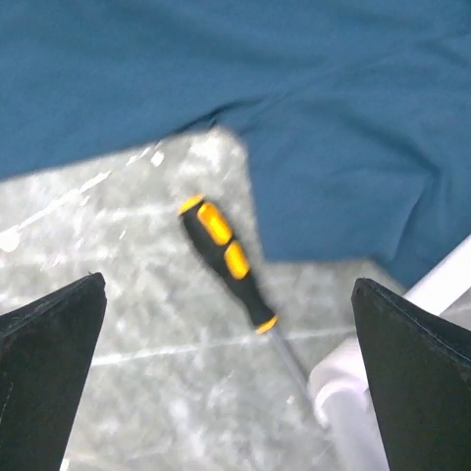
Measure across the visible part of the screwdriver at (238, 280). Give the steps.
Physical size ≈ 17.1 cm
Opposite edges: (190, 199), (308, 399)
Size in the image = √((308 - 190)² + (399 - 199)²) = 232 px
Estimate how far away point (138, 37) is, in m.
0.29
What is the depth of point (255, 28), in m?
0.30
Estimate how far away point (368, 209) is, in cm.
30.3
